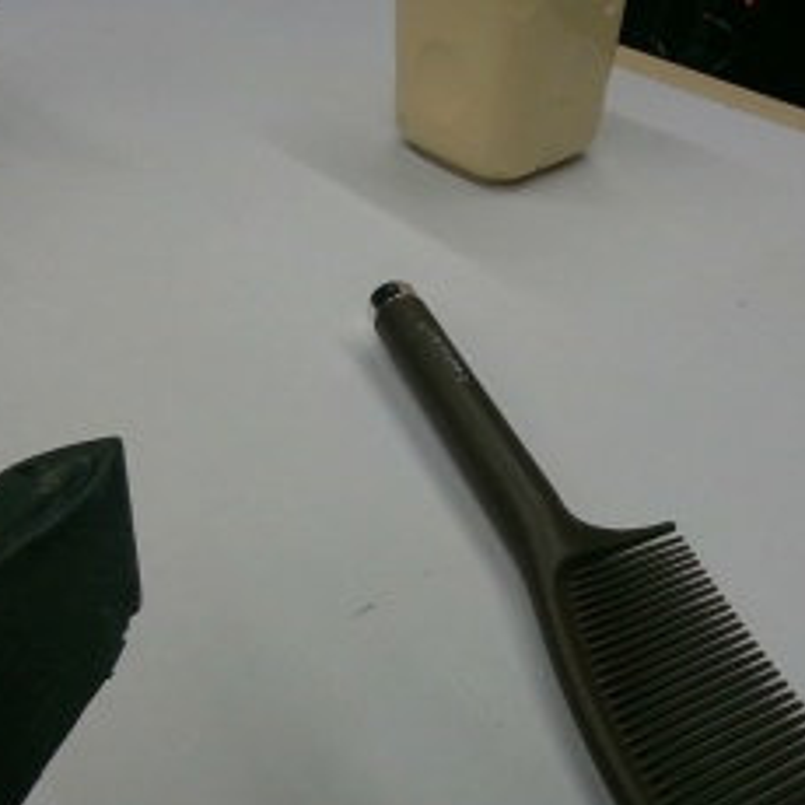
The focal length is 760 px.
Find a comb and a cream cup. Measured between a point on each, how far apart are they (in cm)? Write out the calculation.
Comb: at (572, 561), depth ~ 18.4 cm
Cream cup: at (502, 82), depth ~ 31.5 cm
Offset in the image plane ~ 17.4 cm
Depth offset = 31.5 - 18.4 = 13.1 cm
Total distance = sqrt(offset in the image plane**2 + depth offset**2) = sqrt(17.4**2 + 13.1**2) = 21.8 cm
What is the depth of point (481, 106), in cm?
32.7
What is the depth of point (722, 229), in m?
0.335
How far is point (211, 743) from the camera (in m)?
0.160
